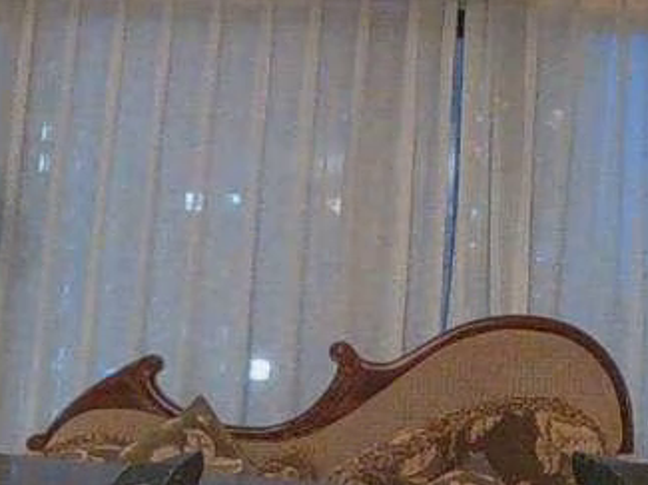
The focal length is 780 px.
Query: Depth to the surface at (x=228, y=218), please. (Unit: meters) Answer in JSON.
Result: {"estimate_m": 3.0}
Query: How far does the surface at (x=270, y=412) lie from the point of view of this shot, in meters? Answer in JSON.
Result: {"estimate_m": 2.9}
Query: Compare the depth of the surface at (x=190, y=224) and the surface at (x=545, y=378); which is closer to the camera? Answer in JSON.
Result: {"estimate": "surface at (x=545, y=378)"}
